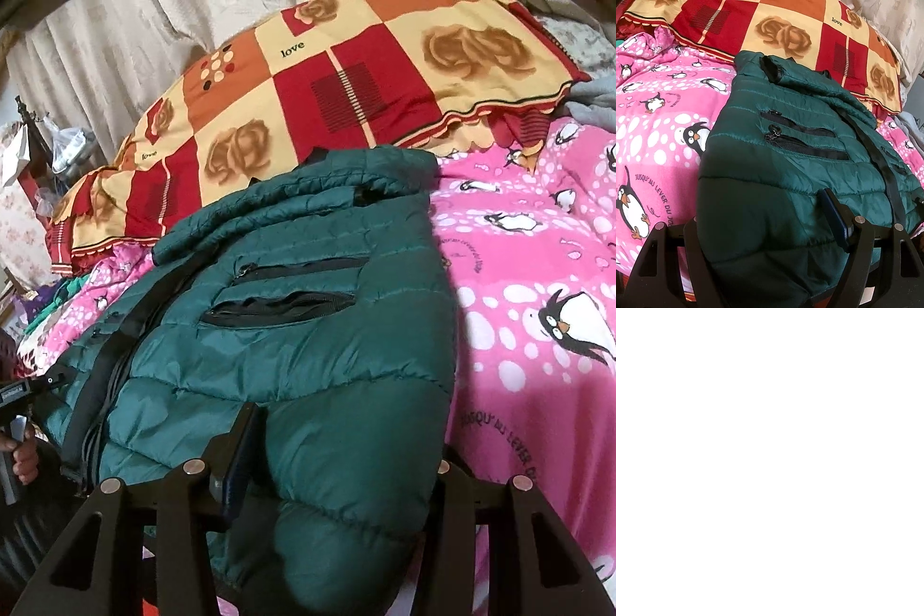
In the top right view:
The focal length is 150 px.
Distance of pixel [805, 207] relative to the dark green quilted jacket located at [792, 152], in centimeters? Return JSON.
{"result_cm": 5.4}

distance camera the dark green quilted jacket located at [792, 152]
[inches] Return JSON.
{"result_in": 5.4}

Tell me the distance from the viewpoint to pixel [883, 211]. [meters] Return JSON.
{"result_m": 0.118}

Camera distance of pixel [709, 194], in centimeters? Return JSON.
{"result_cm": 8.0}

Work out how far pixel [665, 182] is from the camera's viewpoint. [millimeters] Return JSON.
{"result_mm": 97}

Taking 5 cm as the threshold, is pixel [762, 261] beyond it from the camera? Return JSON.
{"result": true}

